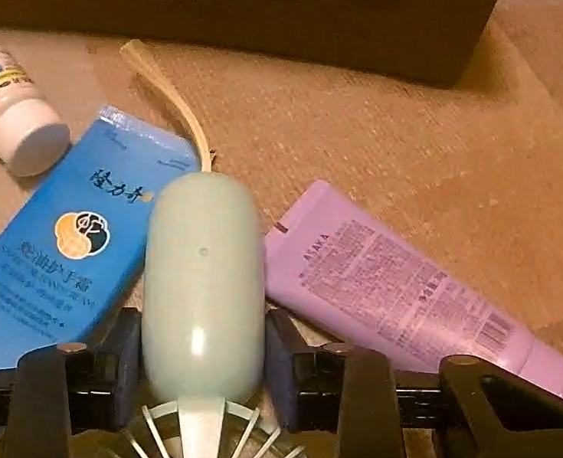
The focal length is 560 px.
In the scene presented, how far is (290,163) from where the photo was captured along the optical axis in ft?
0.656

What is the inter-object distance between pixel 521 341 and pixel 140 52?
173 millimetres

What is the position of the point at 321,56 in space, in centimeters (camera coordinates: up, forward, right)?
(6.7, 21.8, 1.7)

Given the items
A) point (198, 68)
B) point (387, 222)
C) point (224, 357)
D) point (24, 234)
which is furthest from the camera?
point (198, 68)

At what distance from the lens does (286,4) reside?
197mm

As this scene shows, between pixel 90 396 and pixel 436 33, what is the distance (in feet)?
0.573

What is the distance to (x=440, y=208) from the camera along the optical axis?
199 mm

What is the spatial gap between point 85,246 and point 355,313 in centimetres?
8.3

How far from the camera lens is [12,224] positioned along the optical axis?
0.165 meters

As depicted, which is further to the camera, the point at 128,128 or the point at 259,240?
the point at 128,128

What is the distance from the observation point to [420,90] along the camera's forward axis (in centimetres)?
22.3

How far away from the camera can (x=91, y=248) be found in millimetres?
167

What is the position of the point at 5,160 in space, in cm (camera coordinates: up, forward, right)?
(2.2, 17.0, -8.9)

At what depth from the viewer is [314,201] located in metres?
0.187

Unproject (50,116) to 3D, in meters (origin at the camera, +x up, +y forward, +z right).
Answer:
(0.036, 0.172, -0.074)

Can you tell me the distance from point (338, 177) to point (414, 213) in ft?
0.097

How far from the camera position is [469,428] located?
0.241ft

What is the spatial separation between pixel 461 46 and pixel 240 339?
5.77 inches

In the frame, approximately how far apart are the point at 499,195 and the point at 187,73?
12.8 centimetres

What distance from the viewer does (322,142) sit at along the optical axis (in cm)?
20.6

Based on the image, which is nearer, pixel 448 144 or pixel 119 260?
pixel 119 260

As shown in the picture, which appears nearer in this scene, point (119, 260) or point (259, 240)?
point (259, 240)

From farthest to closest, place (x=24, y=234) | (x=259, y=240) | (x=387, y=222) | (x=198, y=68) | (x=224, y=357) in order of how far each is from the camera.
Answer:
(x=198, y=68), (x=387, y=222), (x=24, y=234), (x=259, y=240), (x=224, y=357)
